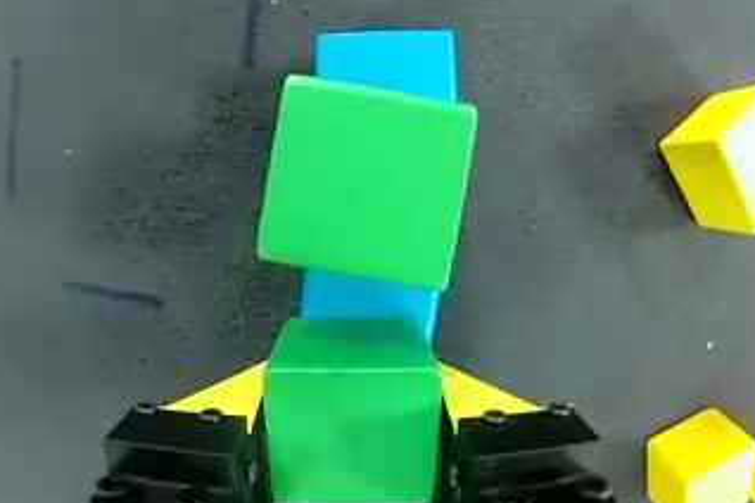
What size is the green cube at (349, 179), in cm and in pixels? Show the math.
Real size ≈ 2.9 cm
Opposite edges: (271, 166), (463, 199)
Size in pixels = √((463 - 271)² + (199 - 166)²) = 195 px
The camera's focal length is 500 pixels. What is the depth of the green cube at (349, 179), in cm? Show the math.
Distance from the camera = focal length · real size / size in pixels = 500 · 2.9 / 195 = 7.4 cm
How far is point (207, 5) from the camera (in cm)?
13.5
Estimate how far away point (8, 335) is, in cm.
14.3
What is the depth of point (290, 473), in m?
0.077
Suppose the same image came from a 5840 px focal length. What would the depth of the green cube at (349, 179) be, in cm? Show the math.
Distance from the camera = focal length · real size / size in pixels = 5840 · 2.9 / 195 = 86.9 cm
